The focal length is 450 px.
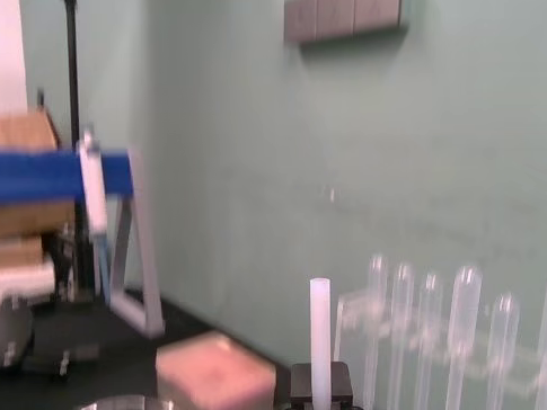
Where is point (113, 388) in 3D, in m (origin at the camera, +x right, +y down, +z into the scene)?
(-0.191, 0.219, 0.529)

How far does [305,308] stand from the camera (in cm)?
94.8

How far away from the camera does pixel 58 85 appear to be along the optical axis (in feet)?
6.587

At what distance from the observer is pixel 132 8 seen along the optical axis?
1403 millimetres

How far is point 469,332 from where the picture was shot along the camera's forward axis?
0.820 ft

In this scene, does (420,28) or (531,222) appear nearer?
(531,222)

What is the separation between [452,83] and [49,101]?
1.983 meters

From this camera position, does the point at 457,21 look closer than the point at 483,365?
No

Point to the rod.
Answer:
[320, 348]

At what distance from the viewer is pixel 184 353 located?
51.1cm

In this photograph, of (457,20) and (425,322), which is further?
(457,20)

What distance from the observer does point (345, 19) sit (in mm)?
756

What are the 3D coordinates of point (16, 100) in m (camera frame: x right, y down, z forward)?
(-1.312, -0.532, 2.326)

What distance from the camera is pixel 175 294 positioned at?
1.372m

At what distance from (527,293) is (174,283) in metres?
1.019

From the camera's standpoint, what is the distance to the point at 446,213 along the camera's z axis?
2.256ft

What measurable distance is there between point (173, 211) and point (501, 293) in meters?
0.950

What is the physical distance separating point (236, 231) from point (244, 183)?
5.01 inches
